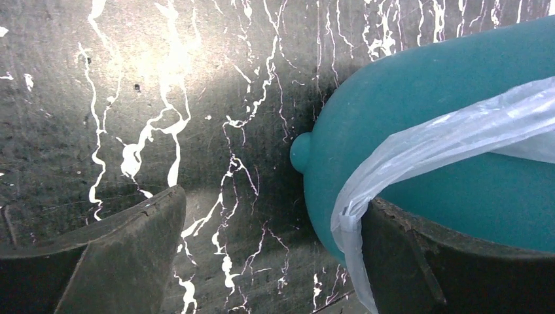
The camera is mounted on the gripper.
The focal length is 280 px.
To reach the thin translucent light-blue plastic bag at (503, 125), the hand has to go right.
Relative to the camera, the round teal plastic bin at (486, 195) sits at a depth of 114 mm.
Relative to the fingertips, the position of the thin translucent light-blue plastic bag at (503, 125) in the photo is higher.
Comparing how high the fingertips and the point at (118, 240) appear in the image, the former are higher.
